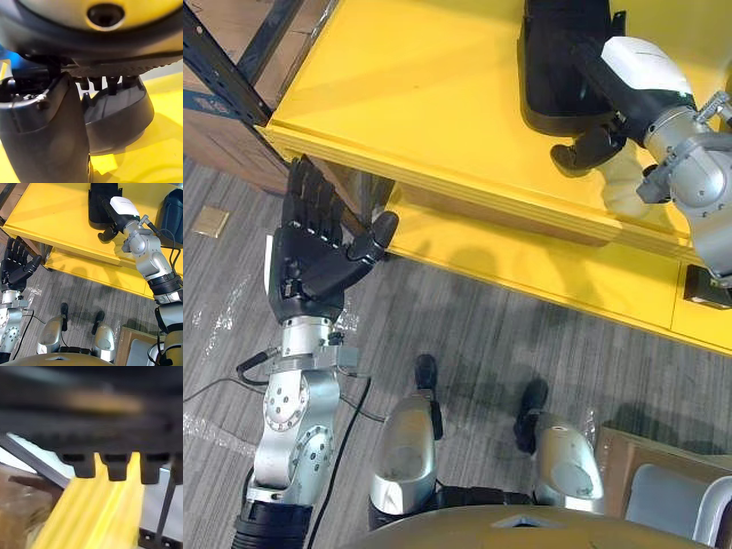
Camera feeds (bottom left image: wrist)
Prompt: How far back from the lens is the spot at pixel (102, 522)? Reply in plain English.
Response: The camera is separated from the spot at pixel (102, 522) by 0.238 metres.

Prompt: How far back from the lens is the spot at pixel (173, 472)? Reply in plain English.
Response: The camera is separated from the spot at pixel (173, 472) by 0.096 metres.

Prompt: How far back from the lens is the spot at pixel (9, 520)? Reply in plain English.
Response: The camera is separated from the spot at pixel (9, 520) by 0.436 metres.

